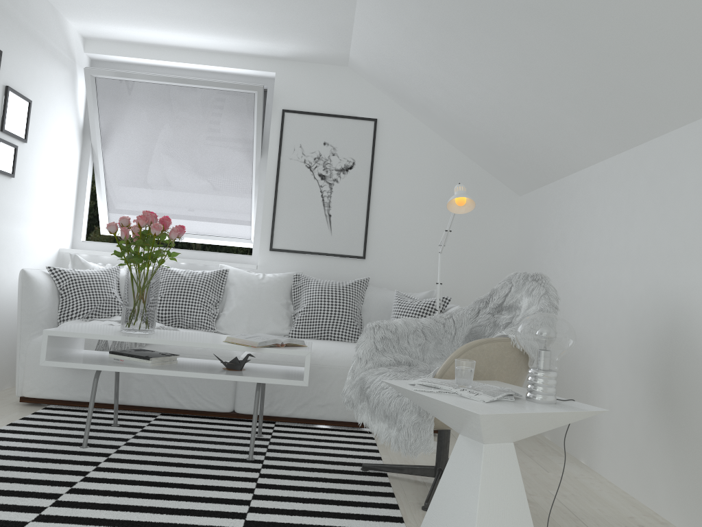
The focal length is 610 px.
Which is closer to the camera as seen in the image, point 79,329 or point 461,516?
point 461,516

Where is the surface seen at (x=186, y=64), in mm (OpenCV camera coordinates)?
(-1248, -1503, 4603)

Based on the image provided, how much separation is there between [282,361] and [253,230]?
179cm

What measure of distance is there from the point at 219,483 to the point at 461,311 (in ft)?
4.50

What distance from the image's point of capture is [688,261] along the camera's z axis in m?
2.46

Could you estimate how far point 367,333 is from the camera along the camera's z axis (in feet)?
9.29

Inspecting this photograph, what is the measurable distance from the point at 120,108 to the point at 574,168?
128 inches

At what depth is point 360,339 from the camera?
2.83 meters

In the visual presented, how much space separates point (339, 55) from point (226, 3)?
97 centimetres

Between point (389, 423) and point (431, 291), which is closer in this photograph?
point (389, 423)

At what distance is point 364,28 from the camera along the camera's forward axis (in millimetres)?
3822

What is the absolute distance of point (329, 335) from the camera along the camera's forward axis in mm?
3952

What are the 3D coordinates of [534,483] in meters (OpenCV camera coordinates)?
(0.84, 1.01, 2.79)

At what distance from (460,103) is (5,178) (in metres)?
2.80

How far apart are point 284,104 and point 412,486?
303 cm

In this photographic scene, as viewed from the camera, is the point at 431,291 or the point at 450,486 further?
the point at 431,291

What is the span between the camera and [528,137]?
3.66 meters

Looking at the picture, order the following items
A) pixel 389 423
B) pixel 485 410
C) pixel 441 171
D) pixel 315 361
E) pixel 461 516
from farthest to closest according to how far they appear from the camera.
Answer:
1. pixel 441 171
2. pixel 315 361
3. pixel 389 423
4. pixel 461 516
5. pixel 485 410

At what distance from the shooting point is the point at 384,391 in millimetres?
2455

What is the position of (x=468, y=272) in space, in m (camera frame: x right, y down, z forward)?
(0.90, 0.07, 4.63)

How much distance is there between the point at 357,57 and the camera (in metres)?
4.33

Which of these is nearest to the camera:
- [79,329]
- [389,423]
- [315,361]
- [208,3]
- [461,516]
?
[461,516]

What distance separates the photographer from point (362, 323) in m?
4.08
